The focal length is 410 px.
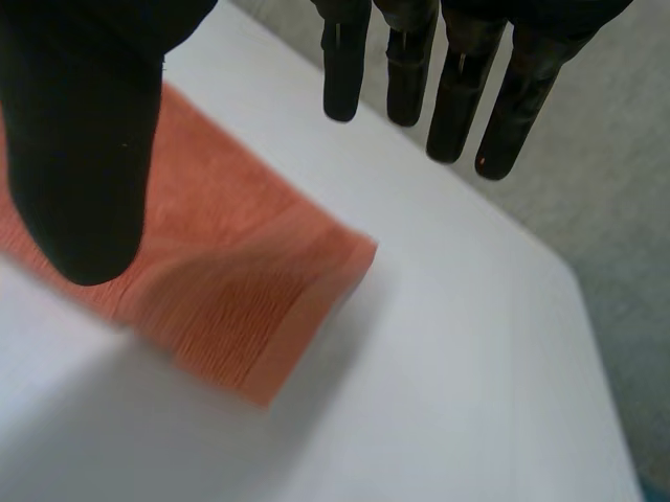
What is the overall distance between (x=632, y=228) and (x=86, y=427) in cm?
69.0

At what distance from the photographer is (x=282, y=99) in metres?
0.49

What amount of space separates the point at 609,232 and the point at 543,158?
0.487 ft

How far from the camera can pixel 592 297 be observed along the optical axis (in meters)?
0.65

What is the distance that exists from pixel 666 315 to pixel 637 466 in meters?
0.33

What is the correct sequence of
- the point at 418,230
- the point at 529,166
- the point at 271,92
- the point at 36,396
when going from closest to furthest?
the point at 36,396
the point at 418,230
the point at 271,92
the point at 529,166

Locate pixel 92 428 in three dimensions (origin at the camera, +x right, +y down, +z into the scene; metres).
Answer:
(-0.087, 0.066, 0.149)

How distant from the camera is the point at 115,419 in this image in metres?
0.15

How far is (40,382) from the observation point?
15.0 cm

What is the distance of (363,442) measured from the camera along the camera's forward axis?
0.20 m

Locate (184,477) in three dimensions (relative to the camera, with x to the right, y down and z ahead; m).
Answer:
(-0.055, 0.087, 0.154)

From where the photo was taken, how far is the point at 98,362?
16.5cm

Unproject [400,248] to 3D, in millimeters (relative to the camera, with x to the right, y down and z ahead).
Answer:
(61, 1, 363)

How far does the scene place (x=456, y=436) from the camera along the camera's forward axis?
242 mm

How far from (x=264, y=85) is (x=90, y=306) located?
0.39 metres

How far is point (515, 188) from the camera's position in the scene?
62.4cm

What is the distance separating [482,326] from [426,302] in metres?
0.06

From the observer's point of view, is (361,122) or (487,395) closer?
(487,395)

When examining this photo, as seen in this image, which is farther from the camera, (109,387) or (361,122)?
(361,122)

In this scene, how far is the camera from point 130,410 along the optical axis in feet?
0.52

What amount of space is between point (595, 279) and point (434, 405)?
52.1 centimetres

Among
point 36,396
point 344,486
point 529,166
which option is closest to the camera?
point 36,396

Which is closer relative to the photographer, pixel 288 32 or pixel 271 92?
pixel 271 92
